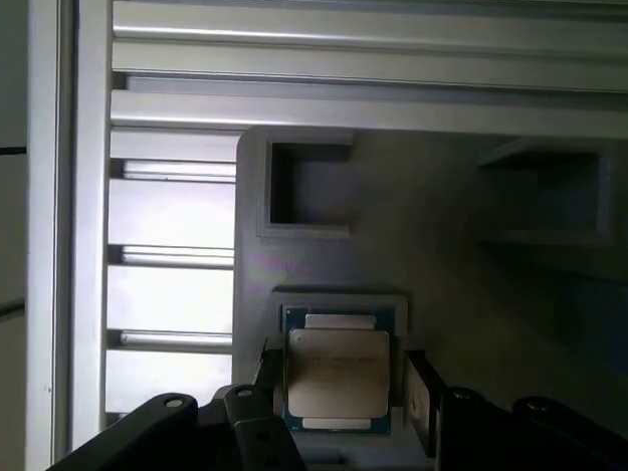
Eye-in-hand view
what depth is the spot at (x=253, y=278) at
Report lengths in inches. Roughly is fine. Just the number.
7
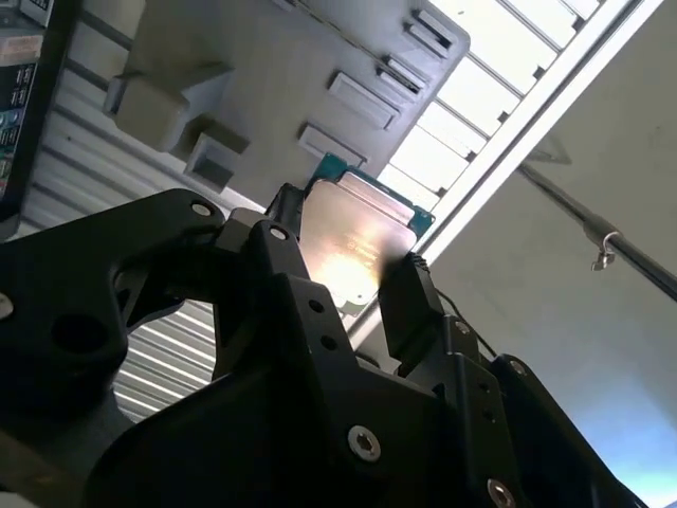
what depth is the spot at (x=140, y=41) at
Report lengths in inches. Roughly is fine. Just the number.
12
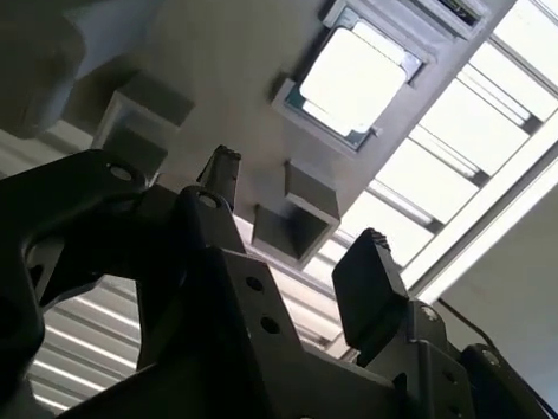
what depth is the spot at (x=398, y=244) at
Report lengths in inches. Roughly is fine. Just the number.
12
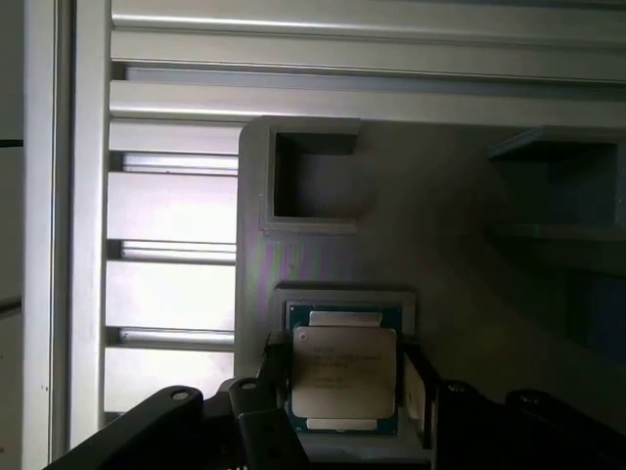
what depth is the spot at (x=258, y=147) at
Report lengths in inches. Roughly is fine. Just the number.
7
